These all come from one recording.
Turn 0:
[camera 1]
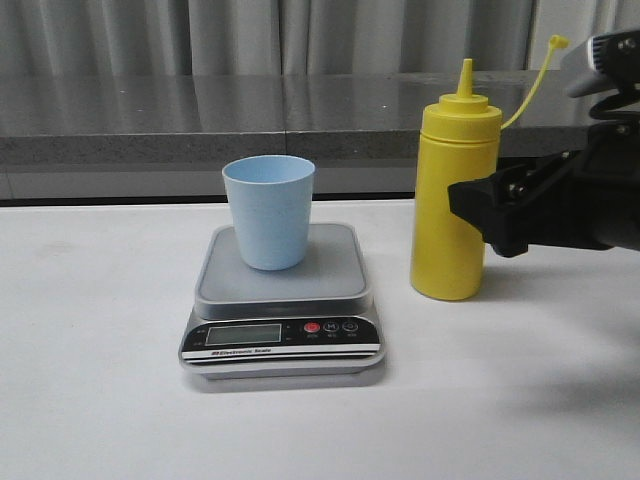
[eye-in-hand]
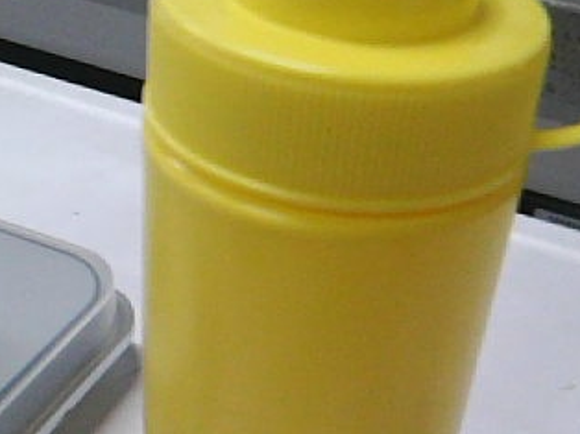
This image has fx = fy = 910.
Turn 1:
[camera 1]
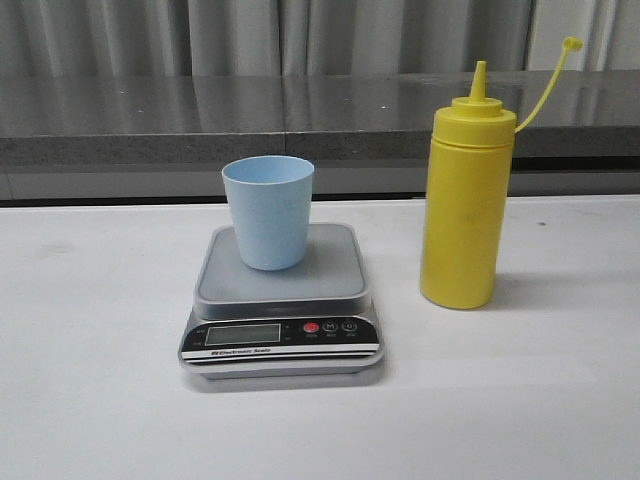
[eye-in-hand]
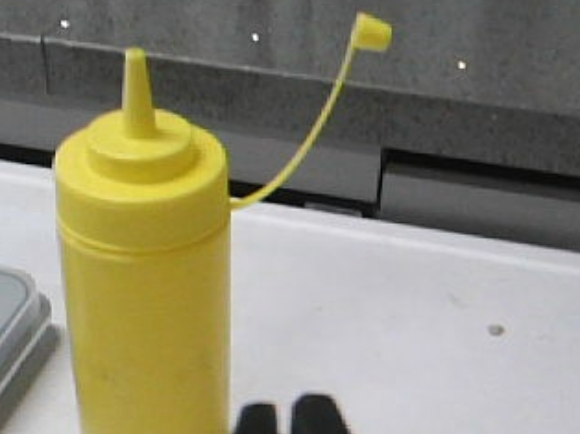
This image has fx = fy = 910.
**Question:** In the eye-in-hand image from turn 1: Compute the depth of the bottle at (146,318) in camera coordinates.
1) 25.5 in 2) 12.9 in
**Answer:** 2

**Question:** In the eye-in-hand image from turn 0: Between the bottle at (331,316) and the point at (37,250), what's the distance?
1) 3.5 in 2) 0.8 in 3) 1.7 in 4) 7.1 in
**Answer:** 4

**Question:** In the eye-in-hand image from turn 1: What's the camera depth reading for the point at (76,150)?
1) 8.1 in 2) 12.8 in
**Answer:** 2

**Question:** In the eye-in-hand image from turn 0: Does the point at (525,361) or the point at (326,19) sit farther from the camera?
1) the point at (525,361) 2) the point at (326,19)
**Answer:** 1

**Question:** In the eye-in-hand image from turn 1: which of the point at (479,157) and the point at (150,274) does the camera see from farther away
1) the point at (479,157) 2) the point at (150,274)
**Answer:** 1

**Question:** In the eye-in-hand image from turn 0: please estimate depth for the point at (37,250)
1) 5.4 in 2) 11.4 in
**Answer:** 2

